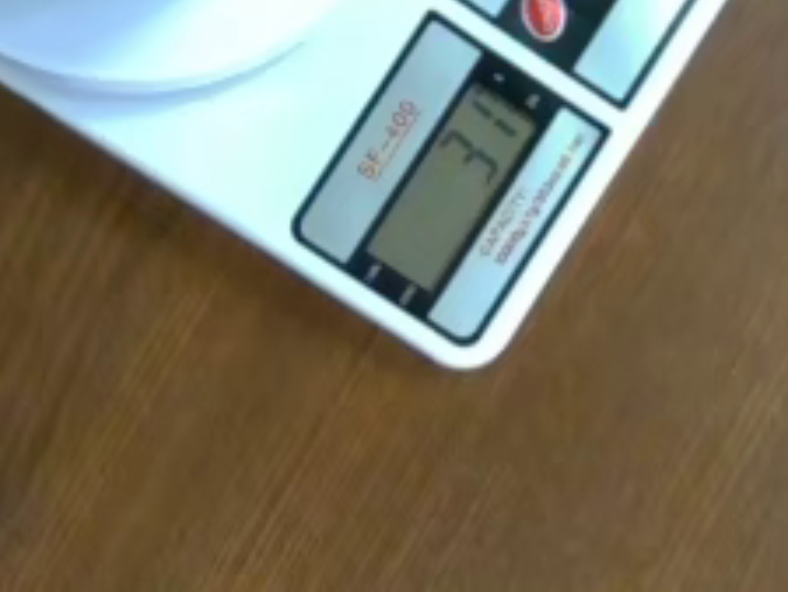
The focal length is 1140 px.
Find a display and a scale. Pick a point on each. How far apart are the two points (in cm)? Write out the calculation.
Display: at (460, 176), depth ≈ 29.1 cm
Scale: at (383, 82), depth ≈ 28.9 cm
Offset in the image plane ≈ 3.1 cm
Depth offset = 29.1 - 28.9 = 0.2 cm
Distance = √(offset in the image plane² + depth offset²) = √(3.1² + 0.2²) = 3.1 cm
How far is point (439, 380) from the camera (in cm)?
30.6
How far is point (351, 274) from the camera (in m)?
0.289
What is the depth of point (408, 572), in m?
0.304
